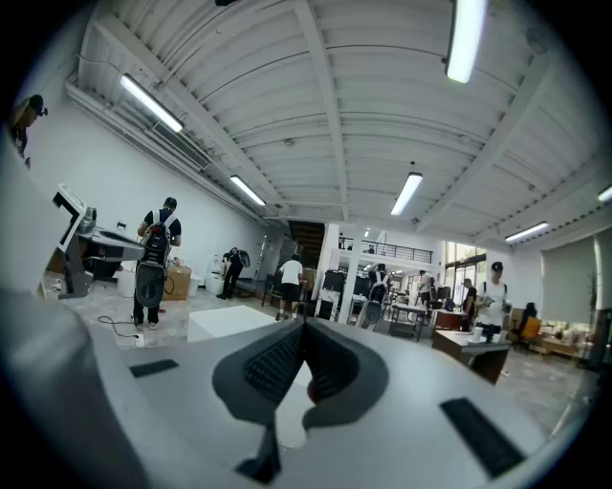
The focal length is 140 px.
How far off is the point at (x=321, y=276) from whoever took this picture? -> 4.23 metres
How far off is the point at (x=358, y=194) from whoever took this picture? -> 2.79 metres
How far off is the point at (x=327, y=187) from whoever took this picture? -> 2.83 metres
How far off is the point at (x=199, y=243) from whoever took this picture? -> 3.26 metres
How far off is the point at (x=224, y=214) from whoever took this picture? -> 3.88 metres
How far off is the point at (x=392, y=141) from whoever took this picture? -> 1.40 metres
